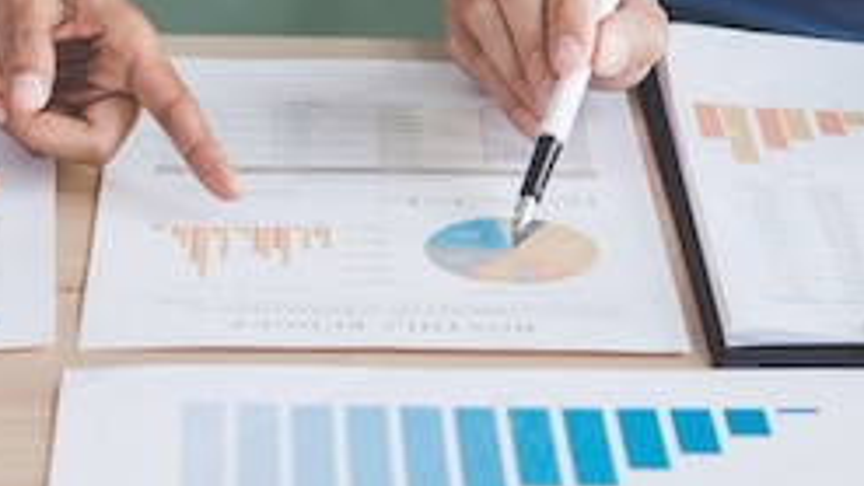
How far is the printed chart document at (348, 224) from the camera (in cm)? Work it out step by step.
Edge pixels: (94, 208), (657, 212)
Physical size ≈ 27.4 cm
Size in pixels = √((657 - 94)² + (212 - 208)²) = 563 px
Focal length ≈ 2310 px
Depth = focal length × physical size / size in pixels = 2310 × 27.4 / 563 = 112.4 cm
